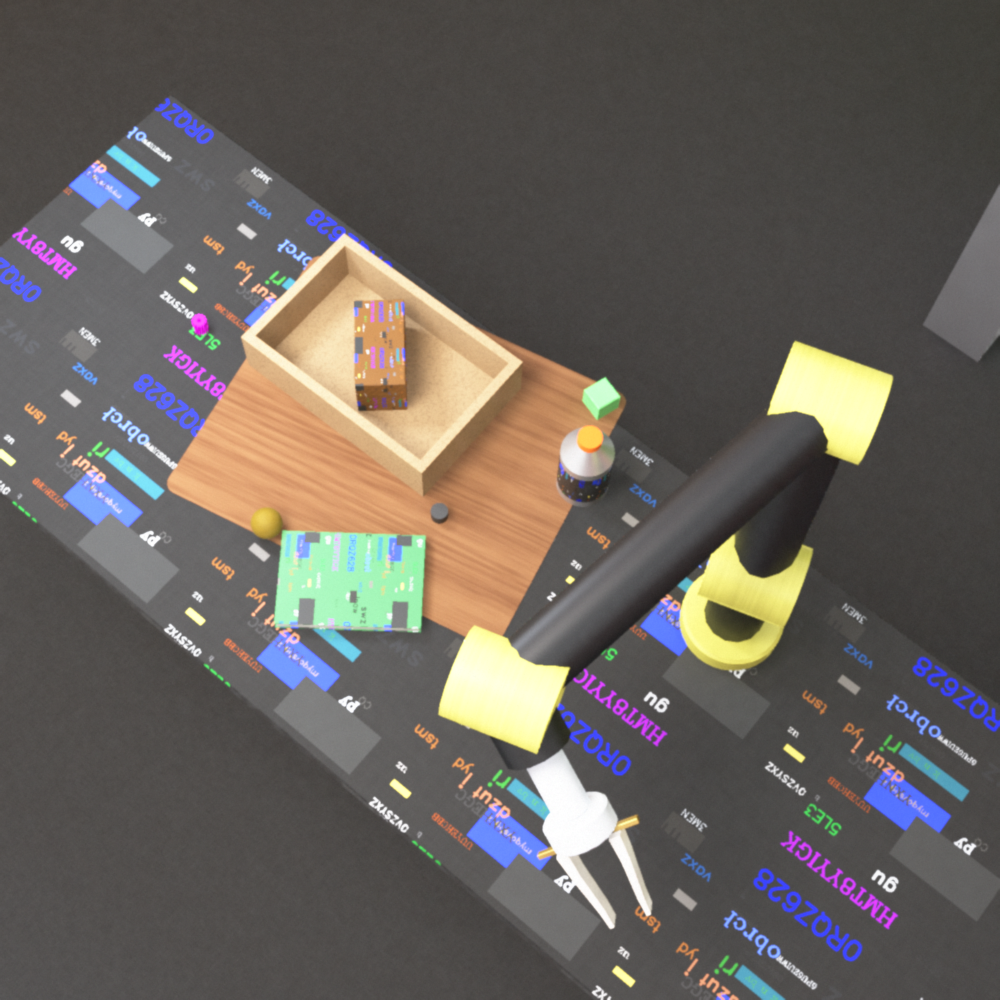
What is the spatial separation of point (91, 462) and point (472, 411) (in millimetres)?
495

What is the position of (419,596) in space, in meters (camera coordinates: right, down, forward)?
(-0.099, 0.119, 1.924)

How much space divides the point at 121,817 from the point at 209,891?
202mm

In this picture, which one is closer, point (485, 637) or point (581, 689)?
point (485, 637)

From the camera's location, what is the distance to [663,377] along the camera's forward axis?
3.038 metres

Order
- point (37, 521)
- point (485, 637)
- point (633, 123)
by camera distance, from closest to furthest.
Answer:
point (485, 637) < point (37, 521) < point (633, 123)

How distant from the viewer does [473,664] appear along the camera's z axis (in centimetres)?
149.2

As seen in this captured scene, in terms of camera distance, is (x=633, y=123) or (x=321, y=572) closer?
(x=321, y=572)

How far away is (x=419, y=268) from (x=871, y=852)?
5.485ft

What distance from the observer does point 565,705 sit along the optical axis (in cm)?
189.1

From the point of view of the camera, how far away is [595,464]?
189.7 cm

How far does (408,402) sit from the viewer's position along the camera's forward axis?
2.041m

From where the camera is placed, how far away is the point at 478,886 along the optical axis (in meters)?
1.805

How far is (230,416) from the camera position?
6.665 ft

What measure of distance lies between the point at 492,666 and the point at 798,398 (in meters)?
0.401

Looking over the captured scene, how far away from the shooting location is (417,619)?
1.912 meters

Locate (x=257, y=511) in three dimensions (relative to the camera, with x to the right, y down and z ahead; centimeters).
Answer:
(-30.2, 1.4, 194.4)
